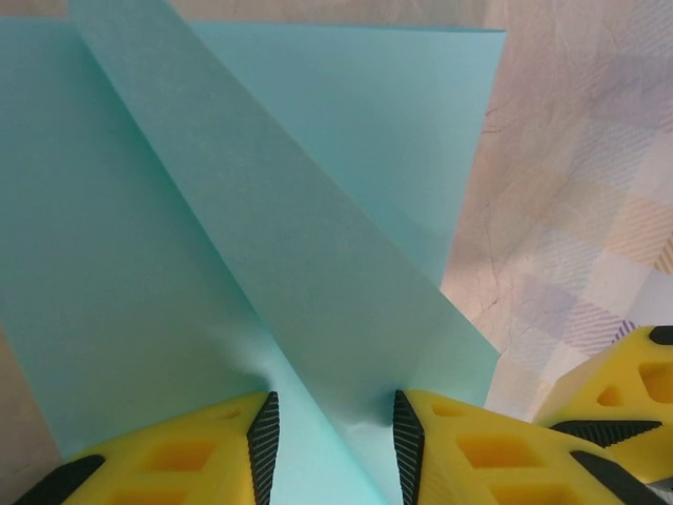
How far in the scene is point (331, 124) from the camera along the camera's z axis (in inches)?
2.78

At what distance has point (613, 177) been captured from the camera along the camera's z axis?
0.21m

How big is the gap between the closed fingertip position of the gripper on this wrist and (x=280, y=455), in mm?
23

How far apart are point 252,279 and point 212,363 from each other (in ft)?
0.07

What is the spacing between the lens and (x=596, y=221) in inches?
8.91

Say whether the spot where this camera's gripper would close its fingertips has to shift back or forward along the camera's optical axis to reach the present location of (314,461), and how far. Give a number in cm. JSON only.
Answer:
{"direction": "forward", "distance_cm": 2.4}

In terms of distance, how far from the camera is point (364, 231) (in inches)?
2.99

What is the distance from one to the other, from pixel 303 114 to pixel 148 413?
0.06 meters

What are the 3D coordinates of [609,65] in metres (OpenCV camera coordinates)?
(0.099, -0.067, 0.145)

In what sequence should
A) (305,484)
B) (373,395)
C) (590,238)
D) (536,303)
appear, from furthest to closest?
(590,238) → (536,303) → (305,484) → (373,395)

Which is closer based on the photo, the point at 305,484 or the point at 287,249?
the point at 287,249

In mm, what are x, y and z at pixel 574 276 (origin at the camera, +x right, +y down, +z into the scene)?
(147, 13, 247)

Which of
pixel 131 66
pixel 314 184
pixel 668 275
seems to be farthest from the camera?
pixel 668 275

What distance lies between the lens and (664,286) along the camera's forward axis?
57.7cm

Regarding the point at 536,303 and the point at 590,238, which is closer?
the point at 536,303

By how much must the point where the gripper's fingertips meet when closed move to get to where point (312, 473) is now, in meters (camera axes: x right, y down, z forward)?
(-0.006, 0.029, 0.026)

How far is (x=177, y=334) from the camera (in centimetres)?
6.8

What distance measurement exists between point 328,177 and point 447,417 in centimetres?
4.7

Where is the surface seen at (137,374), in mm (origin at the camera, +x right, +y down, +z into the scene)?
(-31, 19, 66)

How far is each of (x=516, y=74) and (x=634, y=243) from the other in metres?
0.32

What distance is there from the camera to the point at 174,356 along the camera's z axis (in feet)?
0.23

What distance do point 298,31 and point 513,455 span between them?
0.243 ft

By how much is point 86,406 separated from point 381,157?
67 mm

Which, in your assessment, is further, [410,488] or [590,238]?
[590,238]

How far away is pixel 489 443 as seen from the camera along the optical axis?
6.9 cm

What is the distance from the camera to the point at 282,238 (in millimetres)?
67

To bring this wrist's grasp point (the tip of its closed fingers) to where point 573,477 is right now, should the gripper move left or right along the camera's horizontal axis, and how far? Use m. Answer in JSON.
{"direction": "right", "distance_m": 0.032}
